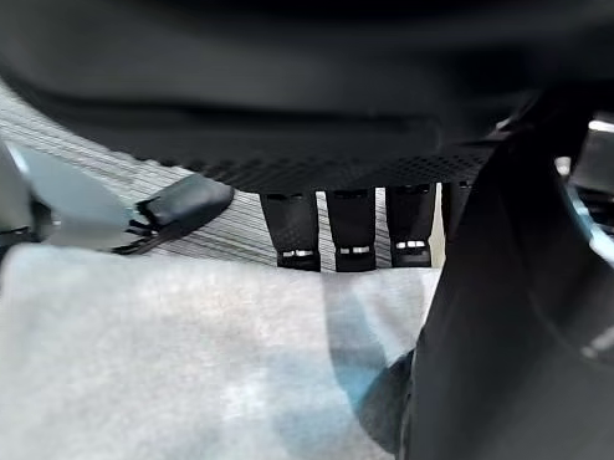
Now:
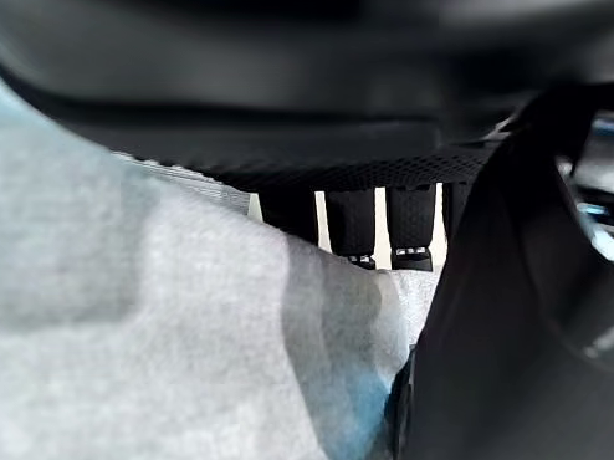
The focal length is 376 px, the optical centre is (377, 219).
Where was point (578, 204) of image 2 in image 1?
on the gripper
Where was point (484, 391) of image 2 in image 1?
on the gripper
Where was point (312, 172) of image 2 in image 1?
on the gripper
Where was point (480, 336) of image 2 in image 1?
on the gripper
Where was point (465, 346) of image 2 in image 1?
on the gripper
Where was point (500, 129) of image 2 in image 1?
on the gripper
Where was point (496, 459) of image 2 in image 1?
on the gripper
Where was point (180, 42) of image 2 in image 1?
on the gripper
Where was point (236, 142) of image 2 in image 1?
on the gripper
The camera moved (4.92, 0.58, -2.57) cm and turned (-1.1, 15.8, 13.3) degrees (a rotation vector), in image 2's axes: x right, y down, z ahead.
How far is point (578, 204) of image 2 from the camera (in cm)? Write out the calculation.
In image 1: it moves with the camera, so can't triangulate
Depth by eye ≈ 5.0 cm
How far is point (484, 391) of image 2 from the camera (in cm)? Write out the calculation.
In image 1: it moves with the camera, so can't triangulate
Depth by eye ≈ 6.1 cm
